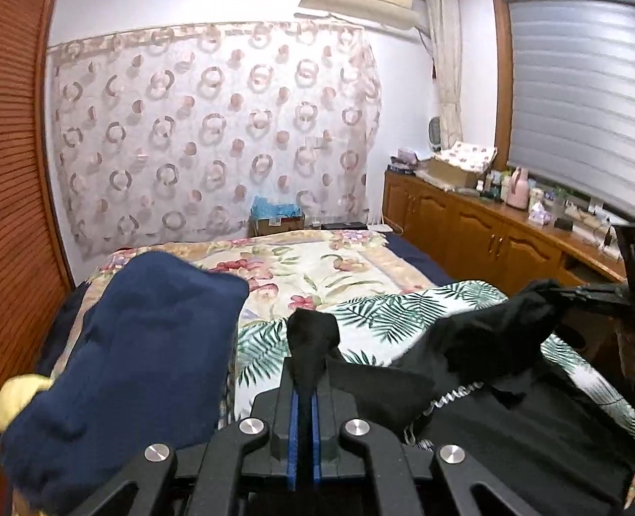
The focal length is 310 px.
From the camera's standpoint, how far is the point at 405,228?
211.0 cm

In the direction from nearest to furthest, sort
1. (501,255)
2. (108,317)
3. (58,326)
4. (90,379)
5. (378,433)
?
(378,433), (90,379), (108,317), (58,326), (501,255)

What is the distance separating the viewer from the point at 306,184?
2.038 meters

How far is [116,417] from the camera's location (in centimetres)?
16.8

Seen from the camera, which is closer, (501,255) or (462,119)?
(501,255)

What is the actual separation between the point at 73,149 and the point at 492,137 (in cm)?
264.6

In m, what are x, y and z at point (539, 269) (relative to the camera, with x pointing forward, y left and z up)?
(1.150, -1.030, -0.021)

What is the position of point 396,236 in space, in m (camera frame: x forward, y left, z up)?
(1.592, -0.418, 0.119)

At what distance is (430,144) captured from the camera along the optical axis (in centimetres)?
218.8

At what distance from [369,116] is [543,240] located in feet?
4.609

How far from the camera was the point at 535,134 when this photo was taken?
1413 millimetres

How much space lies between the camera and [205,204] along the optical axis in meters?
1.853

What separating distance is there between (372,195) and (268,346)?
200.6cm

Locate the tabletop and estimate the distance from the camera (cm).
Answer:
[536,227], 119.1 cm

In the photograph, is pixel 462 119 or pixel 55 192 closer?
pixel 55 192

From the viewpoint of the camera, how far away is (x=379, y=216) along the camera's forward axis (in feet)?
7.624

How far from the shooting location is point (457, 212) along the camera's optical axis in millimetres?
1624

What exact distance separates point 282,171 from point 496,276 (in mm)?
1438
